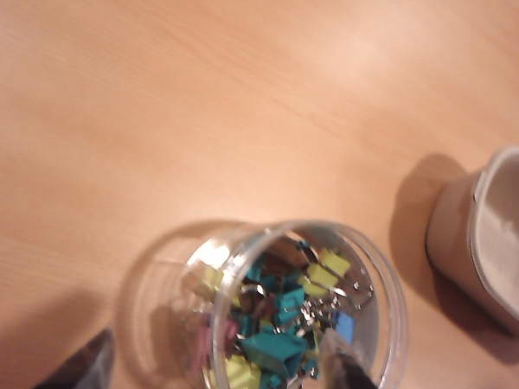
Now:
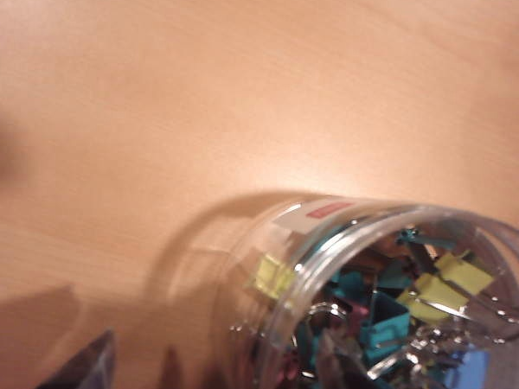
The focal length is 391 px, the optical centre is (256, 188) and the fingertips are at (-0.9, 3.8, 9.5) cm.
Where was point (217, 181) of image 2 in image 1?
[174, 212]
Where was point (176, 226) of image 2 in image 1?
[145, 245]
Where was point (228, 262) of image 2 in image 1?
[182, 270]
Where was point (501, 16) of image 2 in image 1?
[360, 112]
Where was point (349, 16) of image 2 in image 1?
[264, 107]
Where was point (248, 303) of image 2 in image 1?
[197, 299]
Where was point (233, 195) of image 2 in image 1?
[187, 222]
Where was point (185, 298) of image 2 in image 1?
[150, 299]
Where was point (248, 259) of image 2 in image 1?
[196, 268]
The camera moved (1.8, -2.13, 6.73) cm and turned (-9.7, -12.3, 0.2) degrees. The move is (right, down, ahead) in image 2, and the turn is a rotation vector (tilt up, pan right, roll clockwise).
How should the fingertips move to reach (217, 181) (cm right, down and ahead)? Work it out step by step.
Same point in image 1: (174, 212)
Lens distortion: small
Without the rotation = (174, 212) rotated by (9.7, 12.3, -0.2) degrees = (259, 146)
Parallax in x = 259 - 217 = 42 px
Pixels from centre = 259 - 256 = 3 px
Depth = (focal length * move right - pixels from centre * move ahead) / parallax = (391 * 1.8 - 3 * 6.73) / 42 = (703.8 - 20.19) / 42 = 683.61 / 42 = 16.3 cm
Right of the camera = (x - centre x) * depth / focal length = (217 - 256) * 16.3 / 391 = -1.6 cm
Down from the camera = (y - centre y) * depth / focal length = (181 - 188) * 16.3 / 391 = -0.3 cm
From the fingertips = (right, down, depth) - fingertips = (-1.6, -0.3, 16.3) - (-0.9, 3.8, 9.5) = (-0.7, -4.1, 6.8) cm
Between the fingers? no
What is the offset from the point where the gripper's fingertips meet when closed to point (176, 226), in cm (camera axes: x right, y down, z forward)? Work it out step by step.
Same point in image 1: (145, 245)
Lens distortion: small
Without the rotation = (145, 245) rotated by (9.7, 12.3, -0.2) degrees = (233, 178)
Parallax in x = 233 - 176 = 57 px
Pixels from centre = 233 - 256 = -23 px
Depth = (focal length * move right - pixels from centre * move ahead) / parallax = (391 * 1.8 - (-23) * 6.73) / 57 = (703.8 - (-154.79)) / 57 = 858.59 / 57 = 15.1 cm
Right of the camera = (x - centre x) * depth / focal length = (176 - 256) * 15.1 / 391 = -3.1 cm
Down from the camera = (y - centre y) * depth / focal length = (226 - 188) * 15.1 / 391 = 1.5 cm
From the fingertips = (right, down, depth) - fingertips = (-3.1, 1.5, 15.1) - (-0.9, 3.8, 9.5) = (-2.2, -2.3, 5.6) cm
Between the fingers? no
